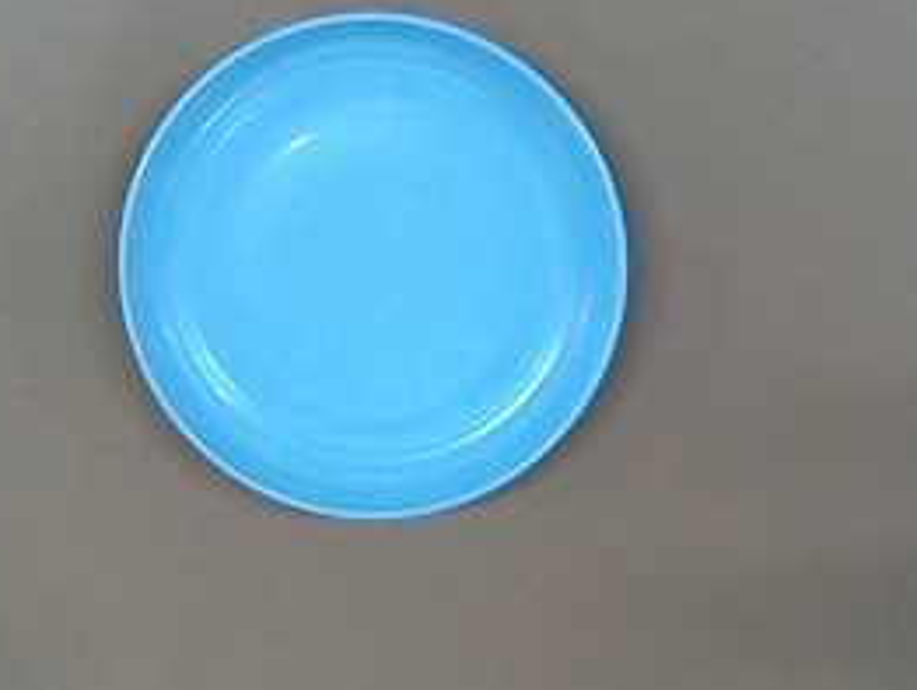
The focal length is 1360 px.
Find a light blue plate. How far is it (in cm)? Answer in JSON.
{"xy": [376, 239], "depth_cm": 54.6}
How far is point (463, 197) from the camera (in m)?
0.541
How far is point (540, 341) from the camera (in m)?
0.550
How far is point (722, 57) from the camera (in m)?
0.534
